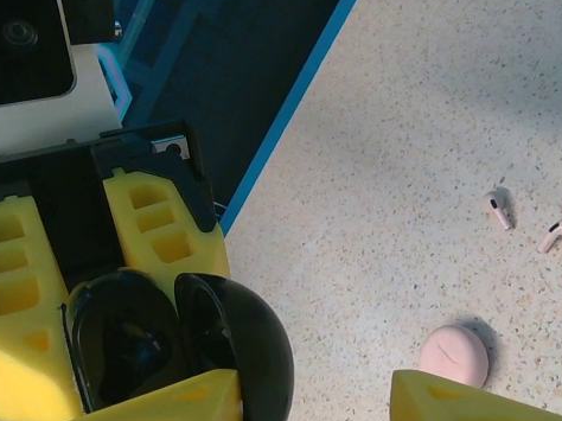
Camera distance of point (407, 298)?
A. 104.5 cm
B. 36.9 cm
C. 62.1 cm
B
Distance of point (95, 340) from the lens?
A. 19.3 cm
B. 9.4 cm
B
Find out if point (127, 163) is farther than 23 cm from the camera
A. No
B. Yes
A
What's the camera's distance to point (21, 87)?
A. 142.2 cm
B. 30.1 cm
C. 65.5 cm
D. 13.9 cm
D
